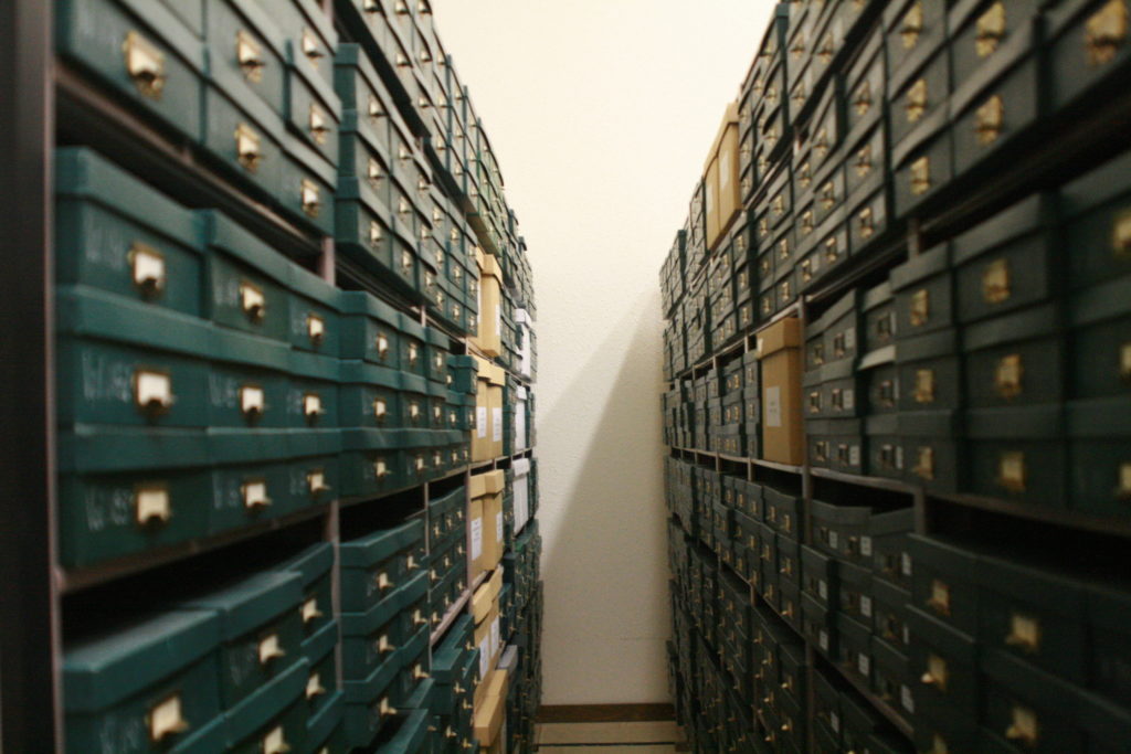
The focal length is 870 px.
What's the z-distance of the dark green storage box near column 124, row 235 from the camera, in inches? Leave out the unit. 40.2
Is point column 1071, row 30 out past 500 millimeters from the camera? Yes.
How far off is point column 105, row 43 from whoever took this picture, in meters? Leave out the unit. 1.005
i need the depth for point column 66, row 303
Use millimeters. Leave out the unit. 957
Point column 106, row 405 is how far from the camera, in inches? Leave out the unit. 39.0
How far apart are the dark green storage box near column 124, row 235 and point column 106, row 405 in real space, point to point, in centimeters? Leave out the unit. 20.1
